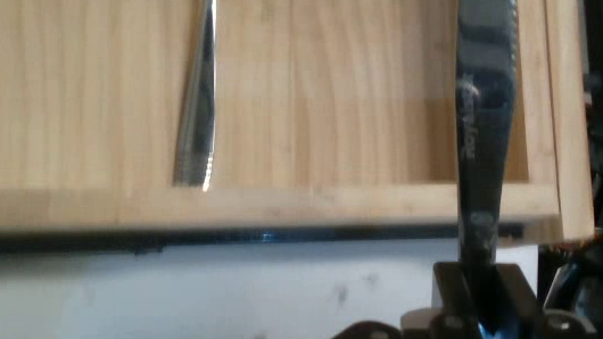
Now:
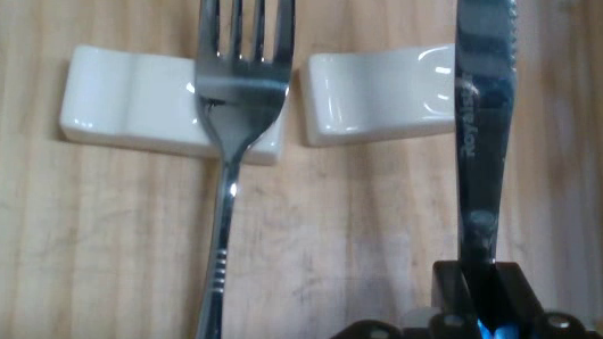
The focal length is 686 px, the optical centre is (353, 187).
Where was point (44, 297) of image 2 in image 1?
[104, 9]
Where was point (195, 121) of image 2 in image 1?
out of view
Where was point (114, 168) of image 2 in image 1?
out of view
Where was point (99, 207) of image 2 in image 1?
out of view
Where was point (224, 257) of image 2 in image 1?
out of view
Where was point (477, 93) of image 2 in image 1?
moved
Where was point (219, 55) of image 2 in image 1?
out of view
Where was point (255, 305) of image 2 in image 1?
[233, 23]
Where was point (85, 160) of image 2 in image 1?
out of view
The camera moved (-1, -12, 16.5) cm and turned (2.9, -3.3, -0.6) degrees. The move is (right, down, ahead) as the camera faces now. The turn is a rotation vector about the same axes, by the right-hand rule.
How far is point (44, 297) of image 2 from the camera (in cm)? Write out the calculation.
Match in image 1: (104, 9)
Lens distortion: small
Without the rotation = (104, 9) rotated by (-2.9, 3.3, 0.6) degrees = (152, 46)
Parallax in y = 46 - 297 = -251 px
Pixels from centre = 46 - 187 = -141 px
Depth = (focal length · move down - pixels from centre · move ahead) / parallax = (686 · (-12) - (-141) · 16.5) / (-251) = (-8232 - (-2326.5)) / (-251) = -5905.5 / (-251) = 23.5 cm
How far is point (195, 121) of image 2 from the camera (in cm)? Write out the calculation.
Match in image 1: out of view, so can't triangulate
Depth ≈ 24.3 cm
